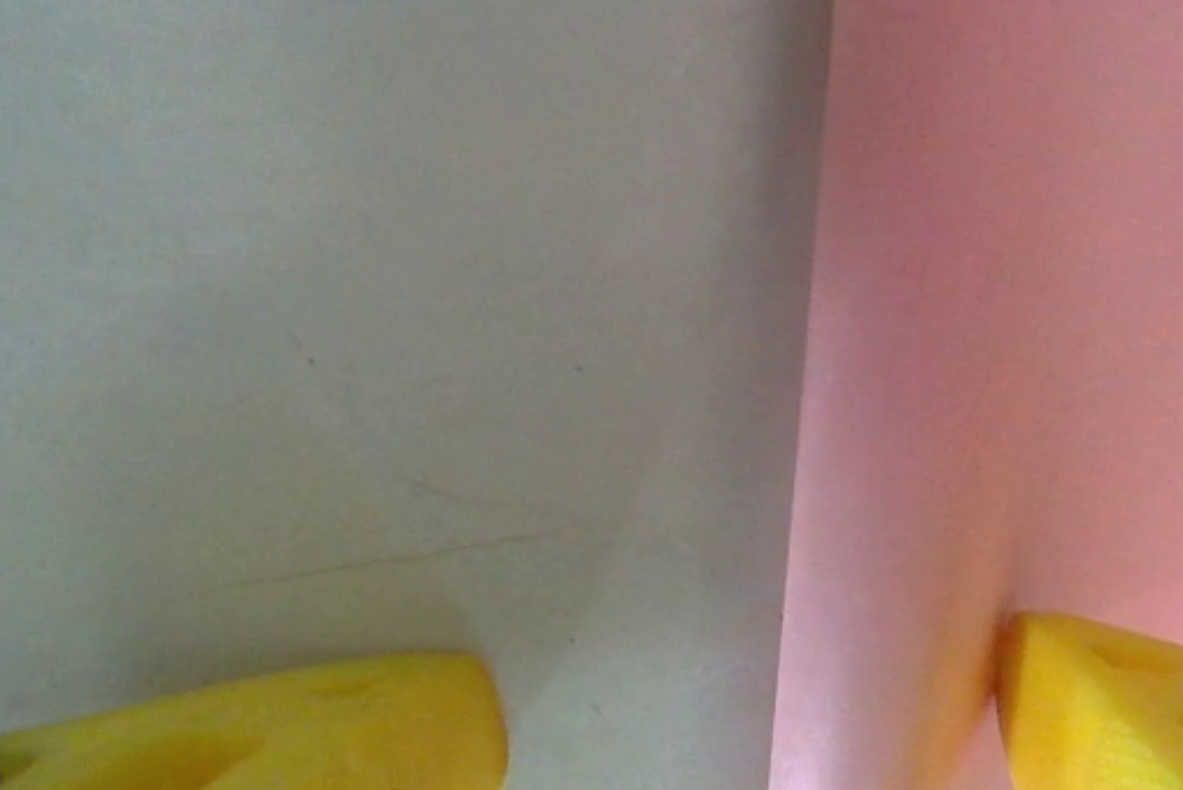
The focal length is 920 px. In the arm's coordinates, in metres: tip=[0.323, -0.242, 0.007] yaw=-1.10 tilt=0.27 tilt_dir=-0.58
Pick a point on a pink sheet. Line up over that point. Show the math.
Pink sheet: at (1123, 378)
Spot straight below the gripper: (712, 661)
Gap right in the image ≈ 0.040 m
Gap up in the image ≈ 0.029 m
Image right, in the arm's axes = (cos(yaw), sin(yaw)) = (cos(-1.10), sin(-1.10)) = (0.454, -0.891)
Image up, in the arm's axes = (-sin(yaw), cos(yaw)) = (0.891, 0.454)
Move = gap right * image right + gap up * image up = 0.040 * (0.454, -0.891) + 0.029 * (0.891, 0.454) = (0.044, -0.022) m
Target = tip + move = (0.323, -0.242) + (0.044, -0.022) = (0.367, -0.264) m
Length of the move = sqrt(0.044^2 + (-0.022)^2) = 0.049 m
Lined up before moving (within 0.02 m)? 0.049 >= 0.02, so no
